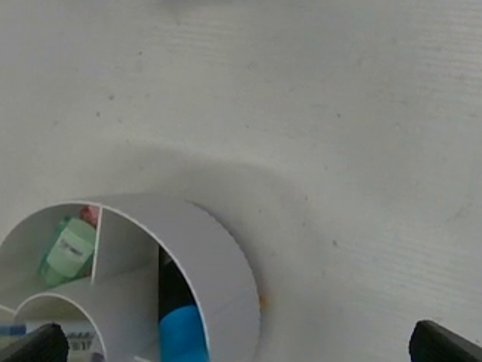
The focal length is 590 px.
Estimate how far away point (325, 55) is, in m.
0.332
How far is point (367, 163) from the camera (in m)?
0.334
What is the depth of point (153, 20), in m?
0.370
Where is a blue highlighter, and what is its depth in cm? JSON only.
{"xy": [184, 358], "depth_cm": 28.1}
